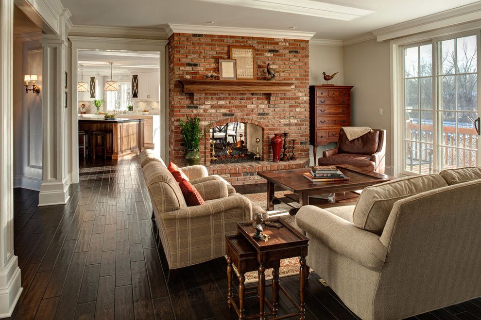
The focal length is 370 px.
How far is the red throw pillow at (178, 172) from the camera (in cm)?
324.2
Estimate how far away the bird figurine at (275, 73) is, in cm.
644.9
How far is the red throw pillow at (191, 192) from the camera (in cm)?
290.8
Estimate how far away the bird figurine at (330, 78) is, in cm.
710.5
